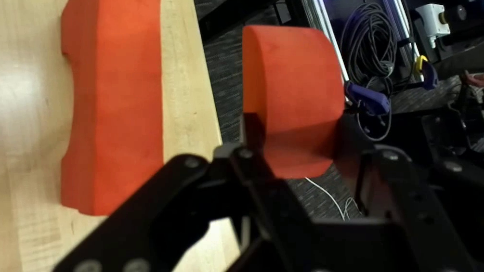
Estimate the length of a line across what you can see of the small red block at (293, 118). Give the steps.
Physical size ≈ 7.5 cm
Opposite edges: (292, 27), (294, 178)
Size in pixels = √((294 − 292)² + (178 − 27)²) = 151 px
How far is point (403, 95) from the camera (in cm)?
268.0
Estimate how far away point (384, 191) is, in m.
0.103
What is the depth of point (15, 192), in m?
0.253
